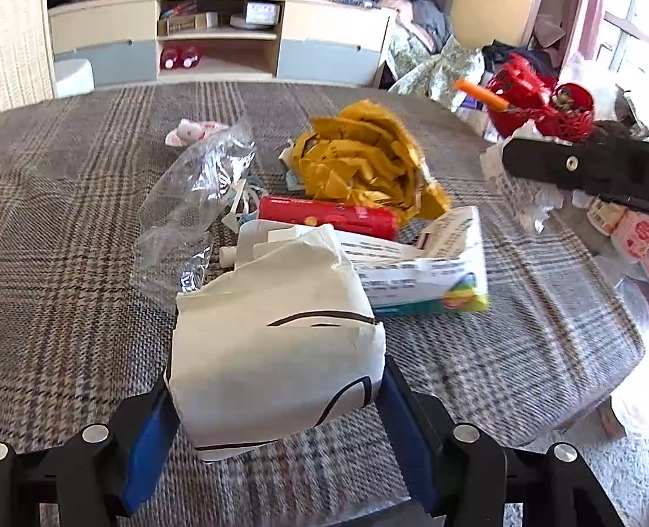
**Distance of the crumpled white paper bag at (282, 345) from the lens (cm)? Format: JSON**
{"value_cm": 8.9}

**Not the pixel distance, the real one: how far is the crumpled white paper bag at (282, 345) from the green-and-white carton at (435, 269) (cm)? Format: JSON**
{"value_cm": 13.0}

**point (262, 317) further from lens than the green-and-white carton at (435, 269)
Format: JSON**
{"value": false}

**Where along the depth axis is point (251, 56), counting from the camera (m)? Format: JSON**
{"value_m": 1.467}

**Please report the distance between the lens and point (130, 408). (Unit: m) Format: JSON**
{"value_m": 0.079}

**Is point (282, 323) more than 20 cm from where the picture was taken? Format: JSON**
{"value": false}

